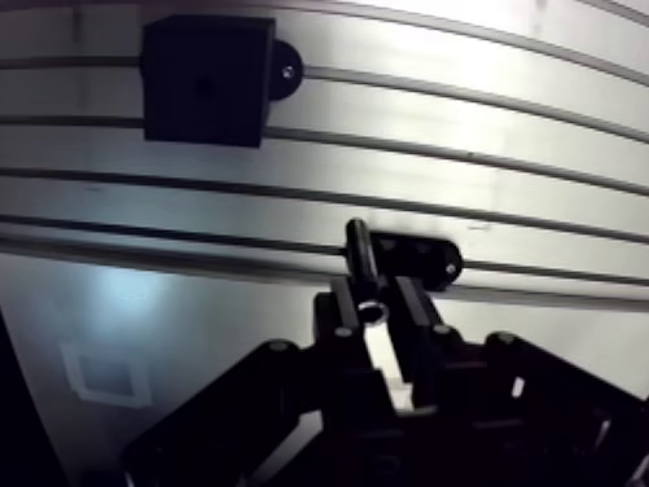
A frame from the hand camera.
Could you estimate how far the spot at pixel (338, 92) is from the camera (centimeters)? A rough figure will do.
35 centimeters.

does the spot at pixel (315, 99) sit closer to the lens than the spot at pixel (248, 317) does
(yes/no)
Yes.

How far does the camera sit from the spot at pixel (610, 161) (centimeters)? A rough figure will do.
38 centimeters.

